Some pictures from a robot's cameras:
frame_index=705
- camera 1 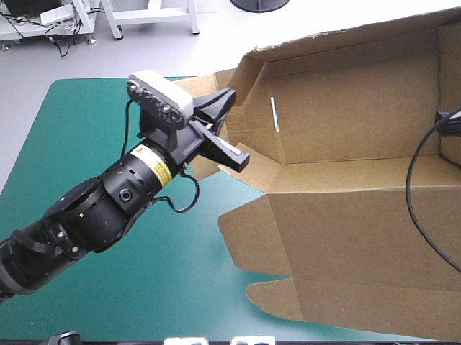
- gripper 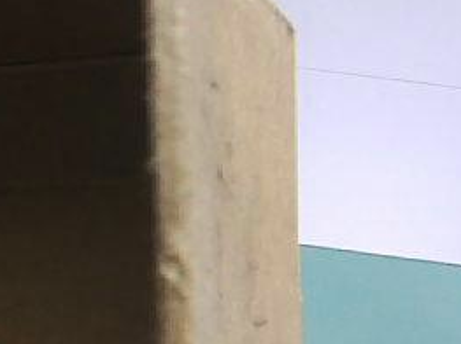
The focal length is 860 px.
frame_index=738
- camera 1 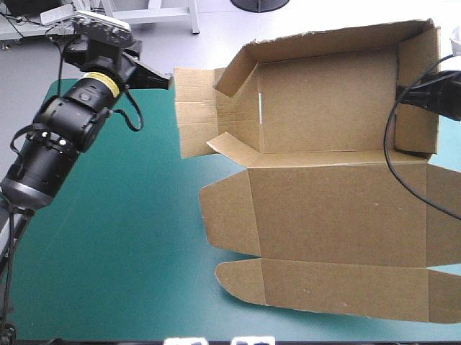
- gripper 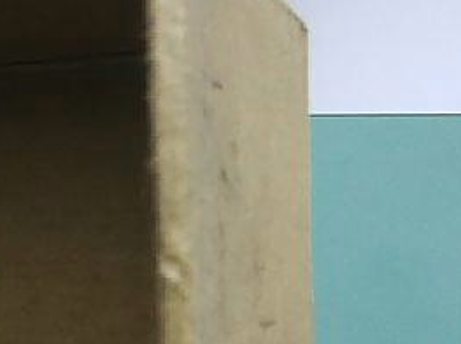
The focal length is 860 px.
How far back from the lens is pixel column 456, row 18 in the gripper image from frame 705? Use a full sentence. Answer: In camera coordinates, pixel column 456, row 18 in the gripper image from frame 705 has a depth of 10.5 feet.
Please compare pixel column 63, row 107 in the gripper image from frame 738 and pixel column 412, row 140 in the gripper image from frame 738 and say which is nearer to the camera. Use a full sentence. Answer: From the camera's viewpoint, the closer of pixel column 63, row 107 in the gripper image from frame 738 and pixel column 412, row 140 in the gripper image from frame 738 is pixel column 63, row 107 in the gripper image from frame 738.
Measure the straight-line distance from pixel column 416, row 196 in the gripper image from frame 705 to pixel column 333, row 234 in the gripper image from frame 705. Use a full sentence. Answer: Between pixel column 416, row 196 in the gripper image from frame 705 and pixel column 333, row 234 in the gripper image from frame 705, the distance is 1.0 feet.
